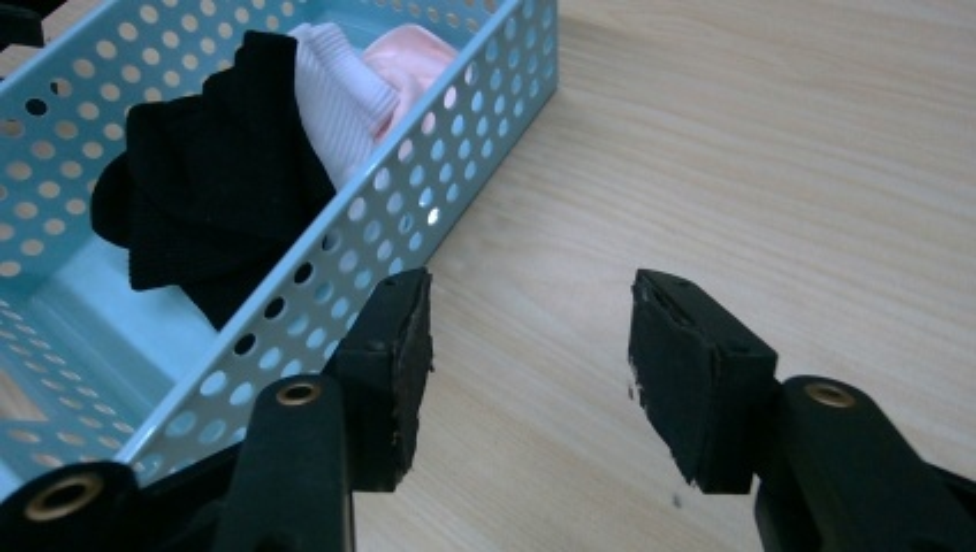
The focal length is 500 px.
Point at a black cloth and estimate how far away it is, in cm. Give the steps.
Position in the image: (215, 189)
Endpoints: (130, 272), (294, 80)
Apparent size = sqrt((294 - 130)^2 + (272 - 80)^2) = 253 px
Physical size: about 12.8 cm
Depth = focal length * physical size / apparent size = 500 * 12.8 / 253 = 25.3 cm
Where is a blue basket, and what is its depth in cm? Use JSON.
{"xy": [141, 382], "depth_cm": 24.5}
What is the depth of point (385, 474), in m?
0.074
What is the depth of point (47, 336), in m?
0.253
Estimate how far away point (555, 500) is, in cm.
19.0
